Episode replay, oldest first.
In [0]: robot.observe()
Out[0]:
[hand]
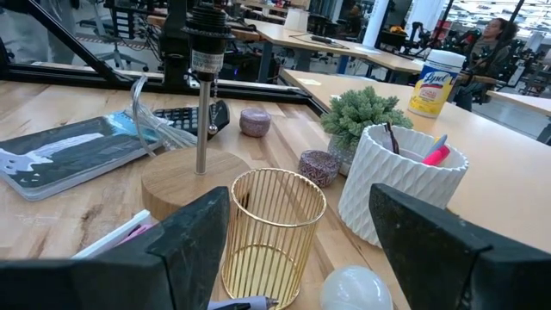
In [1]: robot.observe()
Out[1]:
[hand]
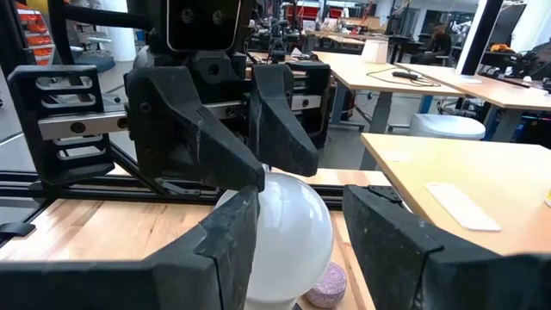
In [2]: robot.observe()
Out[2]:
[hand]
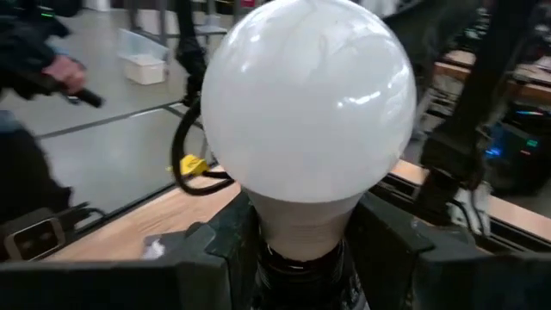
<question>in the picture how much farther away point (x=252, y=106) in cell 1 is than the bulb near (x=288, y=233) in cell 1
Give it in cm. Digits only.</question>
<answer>5.2</answer>
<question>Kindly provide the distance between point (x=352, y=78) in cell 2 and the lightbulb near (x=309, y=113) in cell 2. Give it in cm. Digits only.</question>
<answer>1.2</answer>
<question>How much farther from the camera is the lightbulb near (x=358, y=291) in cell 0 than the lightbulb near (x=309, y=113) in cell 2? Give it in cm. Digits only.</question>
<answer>16.1</answer>
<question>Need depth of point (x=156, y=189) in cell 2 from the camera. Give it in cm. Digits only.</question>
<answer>44.5</answer>
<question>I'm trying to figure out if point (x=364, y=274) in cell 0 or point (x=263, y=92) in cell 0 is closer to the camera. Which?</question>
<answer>point (x=364, y=274) in cell 0</answer>
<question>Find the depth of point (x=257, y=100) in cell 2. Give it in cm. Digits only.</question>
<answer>6.2</answer>
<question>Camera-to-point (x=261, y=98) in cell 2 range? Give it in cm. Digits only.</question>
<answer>6.2</answer>
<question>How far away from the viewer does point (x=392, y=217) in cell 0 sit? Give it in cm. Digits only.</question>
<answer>9.1</answer>
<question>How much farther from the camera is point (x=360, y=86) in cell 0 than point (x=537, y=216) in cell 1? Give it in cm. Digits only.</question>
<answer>55.3</answer>
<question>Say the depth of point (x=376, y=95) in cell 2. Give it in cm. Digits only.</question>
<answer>6.3</answer>
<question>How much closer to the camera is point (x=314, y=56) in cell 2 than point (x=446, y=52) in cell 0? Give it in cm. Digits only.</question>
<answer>81.3</answer>
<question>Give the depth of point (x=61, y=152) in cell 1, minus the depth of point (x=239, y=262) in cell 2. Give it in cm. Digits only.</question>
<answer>7.5</answer>
